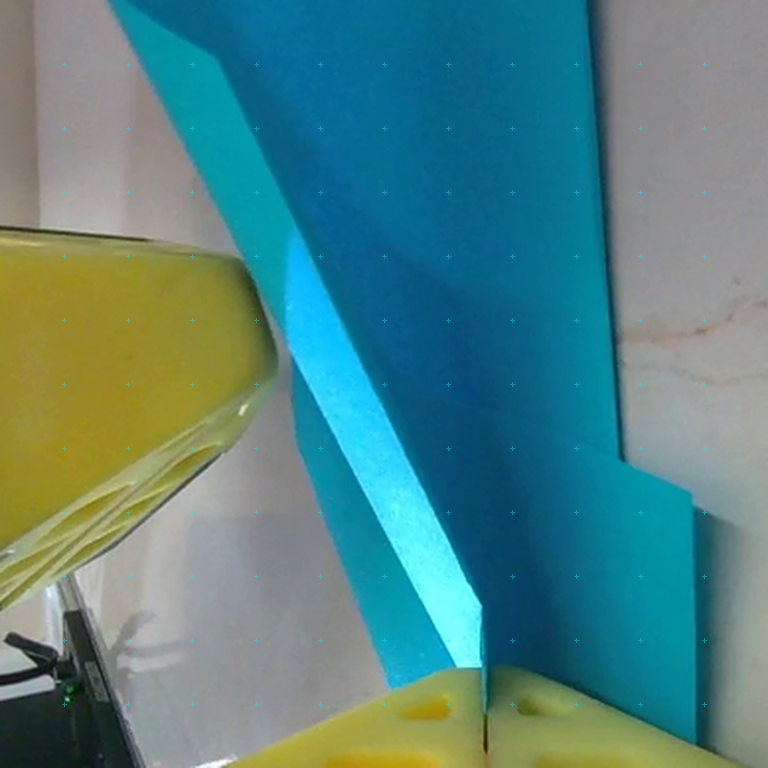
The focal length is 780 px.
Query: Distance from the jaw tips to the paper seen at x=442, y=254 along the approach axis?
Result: 20 mm
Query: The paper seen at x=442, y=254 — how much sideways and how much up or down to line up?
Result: left by 5 mm / up by 50 mm
